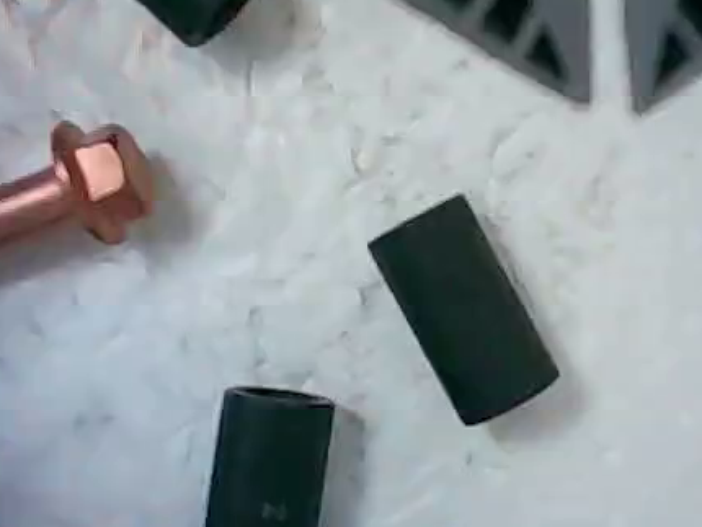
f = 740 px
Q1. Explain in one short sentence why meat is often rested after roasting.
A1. Resting lets the juices settle so the meat stays moist when it is cut.

Q2. How far is the short black cylindrical sleeve located at column 462, row 310 from me, looking through this camera?
A2. 224 millimeters

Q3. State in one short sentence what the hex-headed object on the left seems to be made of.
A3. It seems to be made of metal.

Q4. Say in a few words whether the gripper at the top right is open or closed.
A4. Nearly closed, with a small gap.

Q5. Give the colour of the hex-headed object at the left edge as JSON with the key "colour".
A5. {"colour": "copper"}

